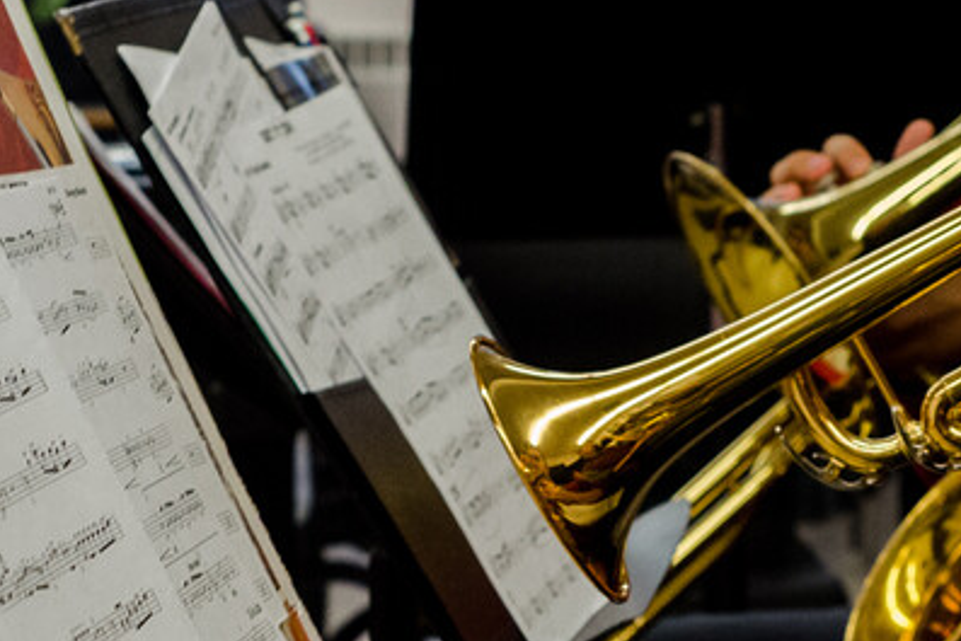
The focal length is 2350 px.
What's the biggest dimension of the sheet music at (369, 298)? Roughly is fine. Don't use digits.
twenty-nine centimetres
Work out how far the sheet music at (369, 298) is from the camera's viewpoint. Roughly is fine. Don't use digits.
ninety-six centimetres
